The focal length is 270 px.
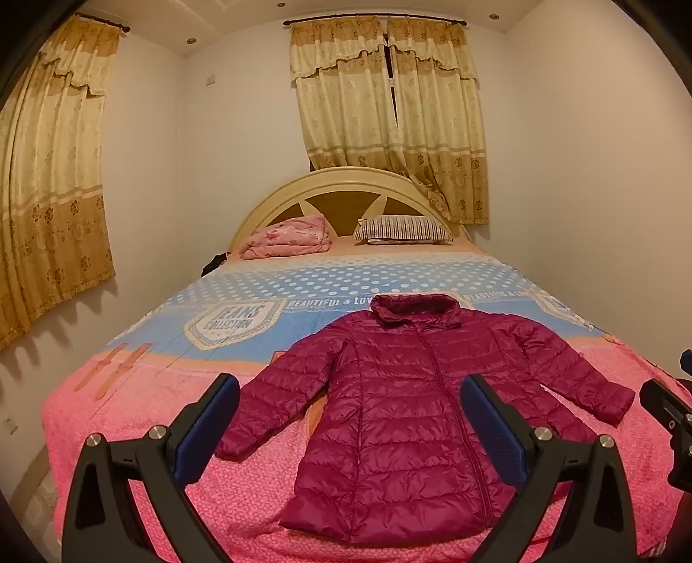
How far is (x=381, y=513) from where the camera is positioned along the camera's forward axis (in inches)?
8.88

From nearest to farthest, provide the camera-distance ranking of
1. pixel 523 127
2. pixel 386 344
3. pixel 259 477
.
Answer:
1. pixel 259 477
2. pixel 386 344
3. pixel 523 127

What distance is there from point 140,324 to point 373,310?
835 millimetres

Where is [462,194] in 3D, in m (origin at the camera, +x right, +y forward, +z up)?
(0.874, 1.782, 0.791)

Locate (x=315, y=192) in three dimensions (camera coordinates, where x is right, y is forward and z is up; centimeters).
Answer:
(-24.1, 188.7, 79.3)

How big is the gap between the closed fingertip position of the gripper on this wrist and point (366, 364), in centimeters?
35.8

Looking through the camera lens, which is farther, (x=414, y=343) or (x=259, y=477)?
(x=414, y=343)

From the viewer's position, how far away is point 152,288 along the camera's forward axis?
1677 mm

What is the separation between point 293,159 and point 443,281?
1552mm

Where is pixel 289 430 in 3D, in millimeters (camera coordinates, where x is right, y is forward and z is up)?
(-91, 372, -205)

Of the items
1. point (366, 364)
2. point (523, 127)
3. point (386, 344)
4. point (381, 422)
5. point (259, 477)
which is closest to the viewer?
point (259, 477)

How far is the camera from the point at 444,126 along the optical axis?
1607mm

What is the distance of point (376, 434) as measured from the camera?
1.104ft

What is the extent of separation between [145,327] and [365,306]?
770 millimetres

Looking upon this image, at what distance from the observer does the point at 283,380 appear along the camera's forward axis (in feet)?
1.536

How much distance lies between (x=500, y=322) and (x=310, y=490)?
1.801 feet

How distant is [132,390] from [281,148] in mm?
1957

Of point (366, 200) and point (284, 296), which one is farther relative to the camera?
point (366, 200)

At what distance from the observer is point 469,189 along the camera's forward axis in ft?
5.781

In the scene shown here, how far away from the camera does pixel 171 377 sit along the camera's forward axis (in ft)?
1.610

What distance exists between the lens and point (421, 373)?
456 millimetres

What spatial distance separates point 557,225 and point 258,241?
211.7cm

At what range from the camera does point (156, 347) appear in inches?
24.04

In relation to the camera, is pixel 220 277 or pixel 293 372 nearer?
pixel 293 372

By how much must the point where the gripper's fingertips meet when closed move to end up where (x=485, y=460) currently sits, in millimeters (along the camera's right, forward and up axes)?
(178, 133, -174)

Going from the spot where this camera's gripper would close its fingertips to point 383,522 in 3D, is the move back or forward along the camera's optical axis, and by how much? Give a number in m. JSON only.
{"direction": "forward", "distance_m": 0.083}

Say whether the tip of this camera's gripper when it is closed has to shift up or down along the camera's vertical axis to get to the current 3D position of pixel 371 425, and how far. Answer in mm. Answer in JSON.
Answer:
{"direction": "down", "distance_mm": 147}
